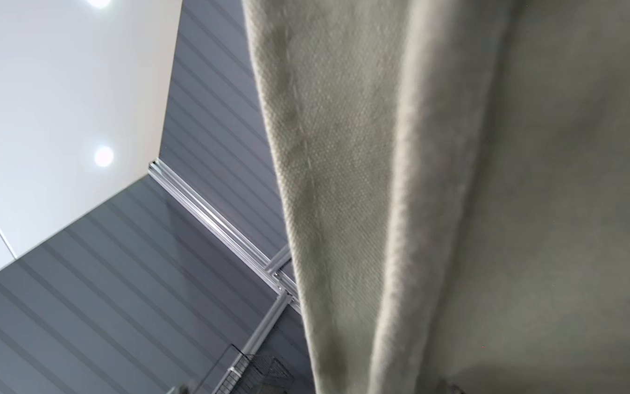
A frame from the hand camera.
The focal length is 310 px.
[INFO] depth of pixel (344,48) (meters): 0.066
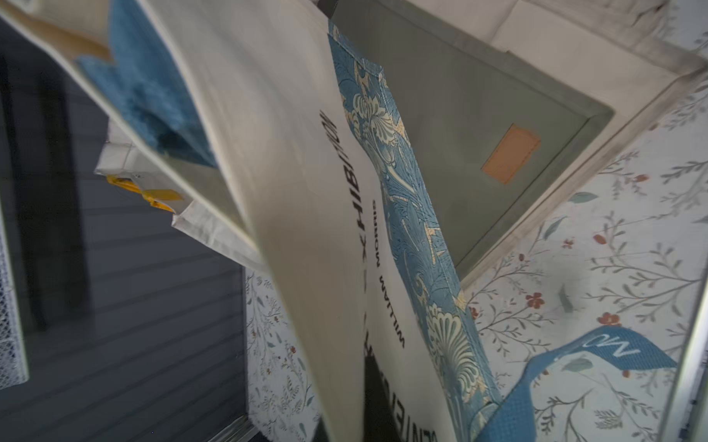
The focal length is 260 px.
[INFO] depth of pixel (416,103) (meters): 0.298
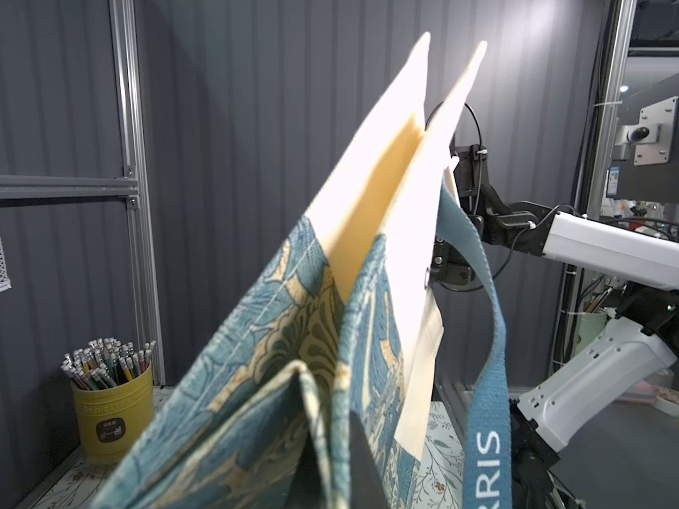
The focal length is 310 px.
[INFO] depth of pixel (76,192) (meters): 0.548
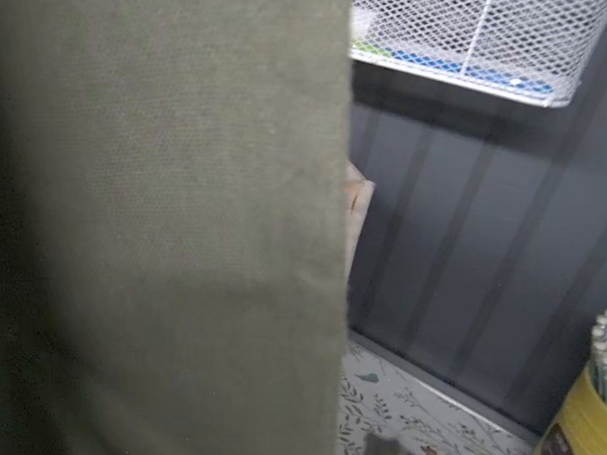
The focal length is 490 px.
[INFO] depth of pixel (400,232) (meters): 0.659
